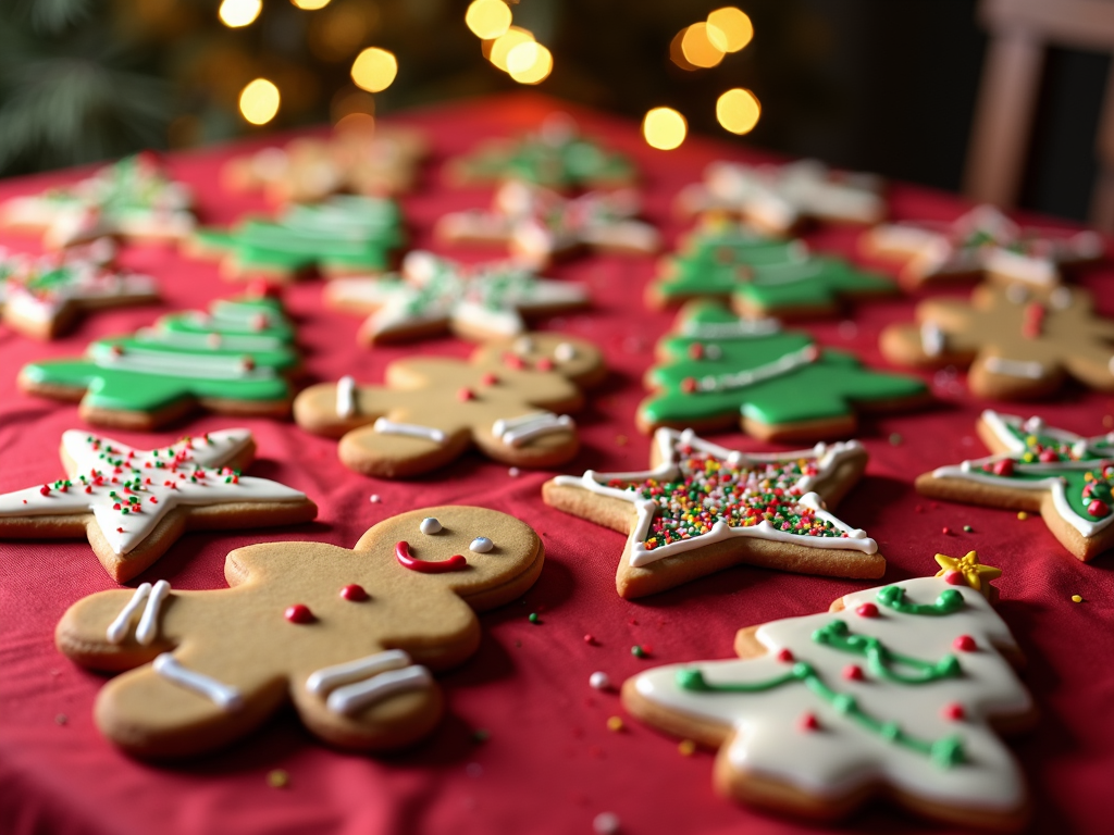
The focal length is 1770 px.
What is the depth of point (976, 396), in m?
0.516
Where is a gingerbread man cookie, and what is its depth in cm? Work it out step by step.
Pixel: (306, 634)
Opposite edges: (101, 690), (540, 570)
Span in pixels = √((540 - 101)² + (690 - 570)²) = 455 px
True span ≈ 9.6 cm
Depth = focal length × true span / span in pixels = 1770 × 9.6 / 455 = 37.3 cm
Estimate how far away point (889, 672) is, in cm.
37.2
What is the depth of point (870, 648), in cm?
37.8
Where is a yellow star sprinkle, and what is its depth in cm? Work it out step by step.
Pixel: (968, 569)
Opposite edges: (936, 560), (1001, 575)
Span in pixels = √((1001 - 936)² + (575 - 560)²) = 67 px
True span ≈ 1.5 cm
Depth = focal length × true span / span in pixels = 1770 × 1.5 / 67 = 39.6 cm
